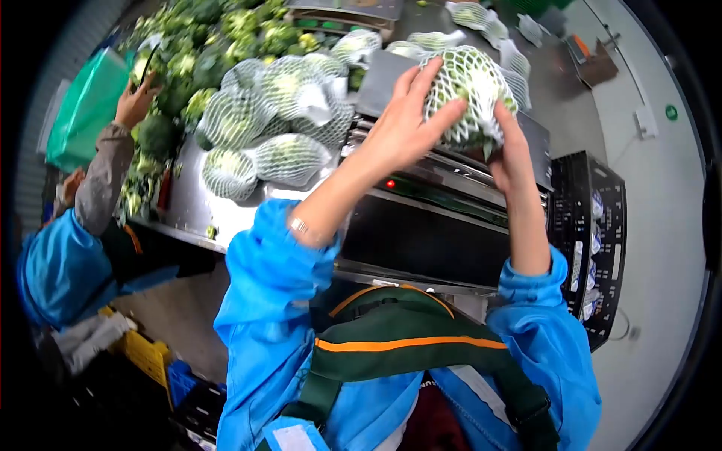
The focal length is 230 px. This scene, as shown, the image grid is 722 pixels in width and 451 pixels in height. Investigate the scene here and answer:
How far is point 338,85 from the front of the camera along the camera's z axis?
0.45 metres

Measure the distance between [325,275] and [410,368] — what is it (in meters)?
0.14

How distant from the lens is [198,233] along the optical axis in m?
0.48

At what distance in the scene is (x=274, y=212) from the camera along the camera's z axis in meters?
0.24

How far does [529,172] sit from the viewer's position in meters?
0.23

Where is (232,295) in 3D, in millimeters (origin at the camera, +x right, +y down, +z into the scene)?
(-140, 79, 200)

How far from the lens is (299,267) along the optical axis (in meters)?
0.20

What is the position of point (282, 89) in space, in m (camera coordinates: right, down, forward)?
(-0.168, -0.251, 0.377)

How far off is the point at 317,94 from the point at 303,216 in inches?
11.27

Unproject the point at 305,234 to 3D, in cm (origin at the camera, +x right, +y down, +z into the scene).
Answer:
(-6.4, 1.5, 22.6)

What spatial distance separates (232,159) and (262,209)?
28.0 cm

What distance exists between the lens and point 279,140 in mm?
442

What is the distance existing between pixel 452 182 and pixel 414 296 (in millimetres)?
280

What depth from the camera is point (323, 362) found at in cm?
19.1

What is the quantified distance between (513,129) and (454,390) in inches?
10.91

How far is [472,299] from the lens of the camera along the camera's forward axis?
3.851 ft

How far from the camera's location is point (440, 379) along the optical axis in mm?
172
